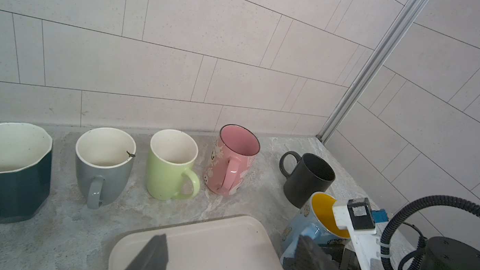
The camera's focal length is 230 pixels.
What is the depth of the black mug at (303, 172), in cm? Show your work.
Actual span ~ 11.7 cm
Edge pixels: (282, 187), (324, 159)
Span in pixels = sqrt((324 - 282)**2 + (187 - 159)**2) = 50 px
Depth = focal length * actual span / span in pixels = 230 * 11.7 / 50 = 53.8 cm
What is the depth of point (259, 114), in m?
0.725
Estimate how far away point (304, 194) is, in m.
0.523
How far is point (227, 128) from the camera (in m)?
0.480
